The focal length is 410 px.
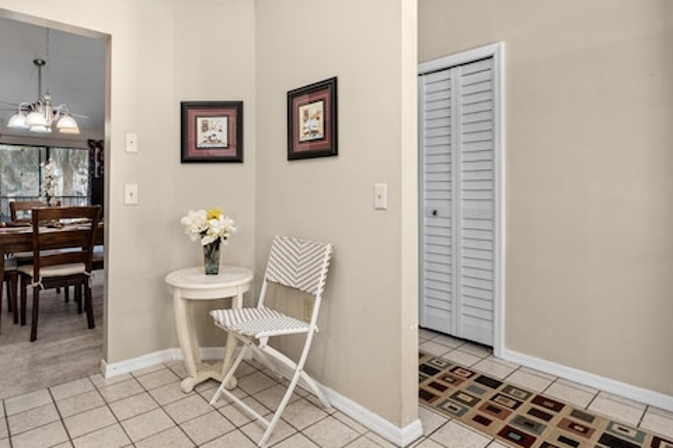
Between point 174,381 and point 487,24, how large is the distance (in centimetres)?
306

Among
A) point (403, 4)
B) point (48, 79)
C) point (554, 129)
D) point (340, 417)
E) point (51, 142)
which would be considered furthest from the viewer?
point (51, 142)

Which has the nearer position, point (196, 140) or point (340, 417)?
point (340, 417)

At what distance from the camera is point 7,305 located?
3.78 meters

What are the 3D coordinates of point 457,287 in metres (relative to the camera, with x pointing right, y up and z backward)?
(0.88, -0.46, -3.15)

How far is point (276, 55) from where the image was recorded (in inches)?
98.8

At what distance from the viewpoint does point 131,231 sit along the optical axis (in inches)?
99.6

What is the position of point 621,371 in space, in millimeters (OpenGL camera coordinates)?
(1545, -797, -2446)

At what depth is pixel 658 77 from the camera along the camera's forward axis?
2.21 meters

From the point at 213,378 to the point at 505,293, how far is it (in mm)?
1947

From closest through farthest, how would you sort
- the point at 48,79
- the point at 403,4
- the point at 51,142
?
the point at 403,4 < the point at 48,79 < the point at 51,142

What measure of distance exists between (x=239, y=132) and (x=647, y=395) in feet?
9.01

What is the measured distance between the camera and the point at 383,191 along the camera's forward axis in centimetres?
196

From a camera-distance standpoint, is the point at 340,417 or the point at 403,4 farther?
the point at 340,417

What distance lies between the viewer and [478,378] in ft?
8.65

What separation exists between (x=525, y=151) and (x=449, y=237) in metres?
0.81

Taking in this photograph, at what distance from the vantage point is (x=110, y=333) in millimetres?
2513

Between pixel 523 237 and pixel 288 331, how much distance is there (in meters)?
1.68

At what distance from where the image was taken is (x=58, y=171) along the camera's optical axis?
8.36m

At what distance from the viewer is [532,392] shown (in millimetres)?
2481

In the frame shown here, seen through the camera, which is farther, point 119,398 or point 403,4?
point 119,398

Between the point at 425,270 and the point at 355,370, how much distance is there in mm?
1368

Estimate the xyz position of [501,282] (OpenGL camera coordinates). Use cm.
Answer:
(109, -38, -288)
